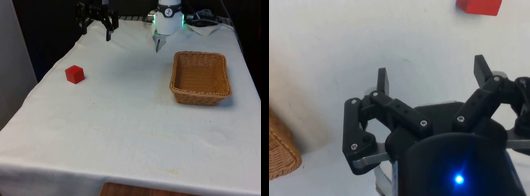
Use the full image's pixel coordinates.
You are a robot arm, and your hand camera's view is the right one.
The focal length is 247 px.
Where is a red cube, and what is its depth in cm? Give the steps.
Pixel: (480, 6)
Endpoints: (459, 8), (499, 8)
Size in the image = 499 - 459 = 40 px
Physical size ≈ 5.7 cm
Distance = focal length * physical size / size in the image = 247 * 5.7 / 40 = 35.2 cm
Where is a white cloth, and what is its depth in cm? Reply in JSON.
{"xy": [343, 40], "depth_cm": 40.8}
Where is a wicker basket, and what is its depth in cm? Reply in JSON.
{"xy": [281, 153], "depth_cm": 49.8}
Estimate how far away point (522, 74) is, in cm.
49.2
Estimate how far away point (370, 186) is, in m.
0.635
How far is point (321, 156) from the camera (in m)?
0.552
